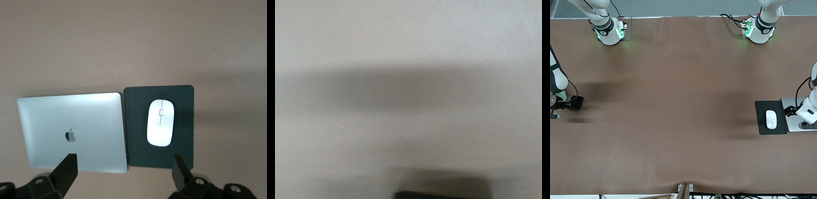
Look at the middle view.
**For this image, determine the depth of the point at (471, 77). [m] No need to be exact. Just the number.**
0.16

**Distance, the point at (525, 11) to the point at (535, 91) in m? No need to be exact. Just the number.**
0.05

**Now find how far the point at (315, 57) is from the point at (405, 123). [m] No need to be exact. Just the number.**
0.07

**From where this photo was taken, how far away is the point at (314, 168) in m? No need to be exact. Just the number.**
0.19

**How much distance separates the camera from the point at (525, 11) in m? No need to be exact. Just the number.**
0.15

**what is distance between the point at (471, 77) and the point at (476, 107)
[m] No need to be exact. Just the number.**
0.02

